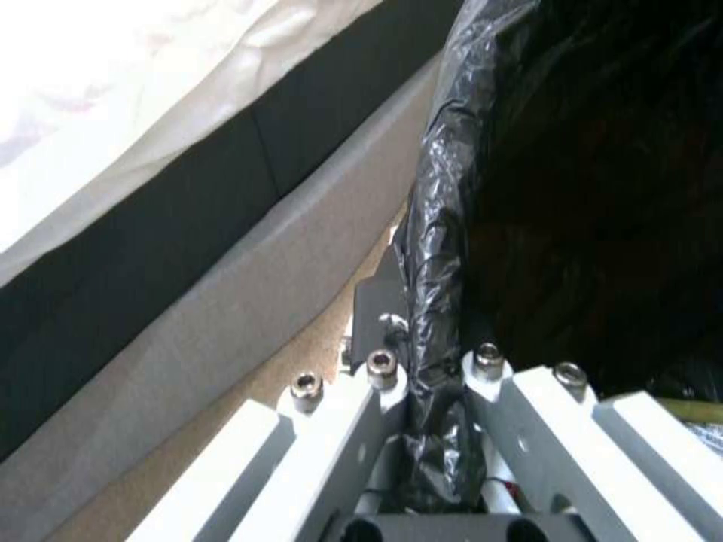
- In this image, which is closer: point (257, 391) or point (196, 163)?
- Point (196, 163)
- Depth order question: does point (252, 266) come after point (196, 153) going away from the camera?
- Yes
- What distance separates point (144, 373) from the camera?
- Approx. 50.8 centimetres
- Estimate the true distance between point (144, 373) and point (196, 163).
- Approx. 23.1 centimetres
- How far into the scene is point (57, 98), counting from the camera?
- Approx. 30.5 centimetres
